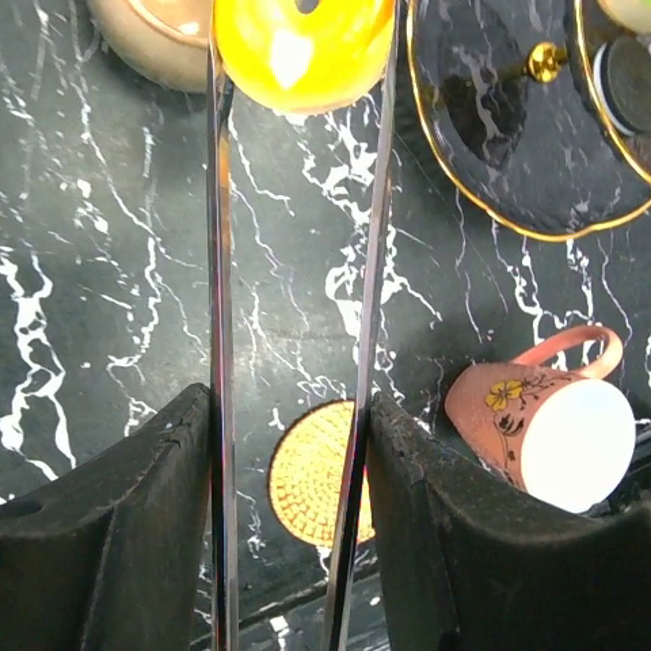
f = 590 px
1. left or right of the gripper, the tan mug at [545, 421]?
Right.
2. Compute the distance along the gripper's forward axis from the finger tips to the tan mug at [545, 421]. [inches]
3.5 in.
